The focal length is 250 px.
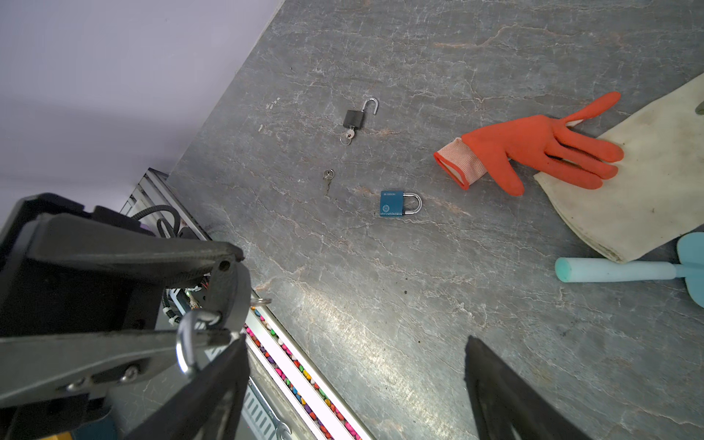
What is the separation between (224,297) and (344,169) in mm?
334

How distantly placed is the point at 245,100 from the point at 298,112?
156 millimetres

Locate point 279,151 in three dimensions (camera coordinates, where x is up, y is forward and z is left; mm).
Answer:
(111, 488, 150)

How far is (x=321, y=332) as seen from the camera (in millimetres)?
377

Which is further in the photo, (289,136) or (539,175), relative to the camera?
(289,136)

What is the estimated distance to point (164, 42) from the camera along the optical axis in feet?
1.629

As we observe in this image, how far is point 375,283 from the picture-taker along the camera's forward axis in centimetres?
36.6

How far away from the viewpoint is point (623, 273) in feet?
0.844

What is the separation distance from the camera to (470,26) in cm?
40.9

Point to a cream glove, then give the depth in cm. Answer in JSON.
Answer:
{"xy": [628, 183], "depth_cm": 28.5}

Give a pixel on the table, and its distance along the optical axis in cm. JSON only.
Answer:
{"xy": [380, 304], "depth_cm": 35.7}

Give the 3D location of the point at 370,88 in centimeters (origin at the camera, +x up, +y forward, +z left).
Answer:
(21.0, 44.9, -2.6)

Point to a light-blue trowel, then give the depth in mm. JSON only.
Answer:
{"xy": [617, 270], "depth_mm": 258}

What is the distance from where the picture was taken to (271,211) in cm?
46.1

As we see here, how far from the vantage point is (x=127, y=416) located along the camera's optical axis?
18.18 inches

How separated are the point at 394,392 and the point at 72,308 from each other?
1.089 feet

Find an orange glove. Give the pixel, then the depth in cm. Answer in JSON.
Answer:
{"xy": [533, 149], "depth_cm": 30.9}

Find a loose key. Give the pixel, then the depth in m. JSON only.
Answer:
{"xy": [327, 176], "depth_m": 0.435}

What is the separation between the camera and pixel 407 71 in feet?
1.411

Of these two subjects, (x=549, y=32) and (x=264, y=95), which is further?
(x=264, y=95)

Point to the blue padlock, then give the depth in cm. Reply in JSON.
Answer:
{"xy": [392, 204], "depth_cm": 37.0}

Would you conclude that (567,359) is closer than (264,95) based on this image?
Yes

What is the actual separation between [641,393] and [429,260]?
238 millimetres
